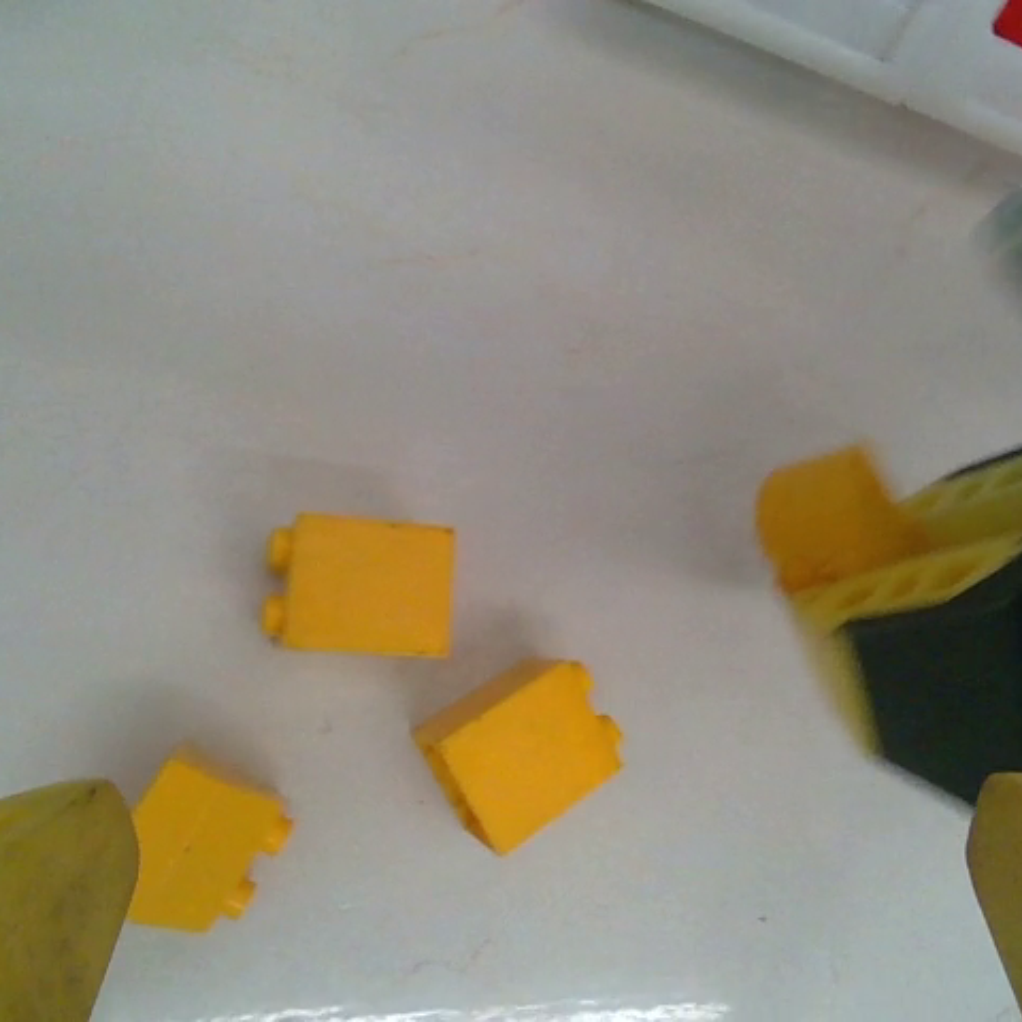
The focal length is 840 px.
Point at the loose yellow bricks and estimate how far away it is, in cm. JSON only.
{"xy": [367, 586], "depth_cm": 19.4}
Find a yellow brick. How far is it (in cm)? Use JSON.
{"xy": [831, 518], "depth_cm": 19.9}
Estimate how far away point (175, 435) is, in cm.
21.5
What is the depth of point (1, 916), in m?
0.073
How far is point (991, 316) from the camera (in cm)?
32.0
